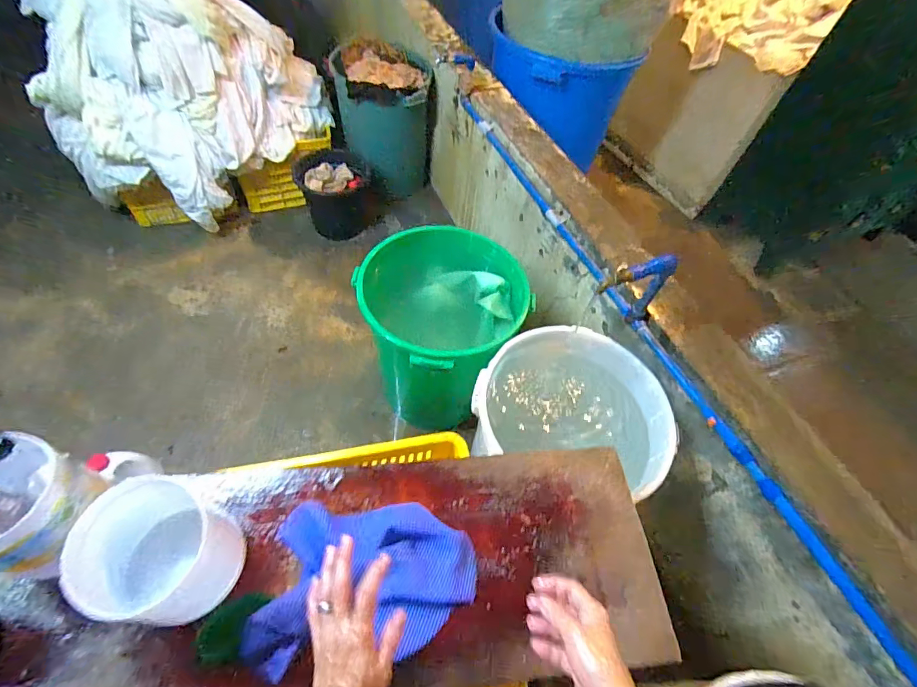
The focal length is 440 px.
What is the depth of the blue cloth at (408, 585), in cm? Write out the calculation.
Edge pixels: (268, 602), (474, 600)
Actual size: about 29.3 cm
Apparent size = sqrt((474 - 268)^2 + (602 - 600)^2) = 206 px
Distance from the camera = focal length * actual size / apparent size = 440 * 29.3 / 206 = 62.6 cm
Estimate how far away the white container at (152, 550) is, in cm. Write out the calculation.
Edge pixels: (61, 552), (246, 552)
Actual size: about 24.3 cm
Apparent size = 246 - 61 = 185 px
Distance from the camera = focal length * actual size / apparent size = 440 * 24.3 / 185 = 57.8 cm
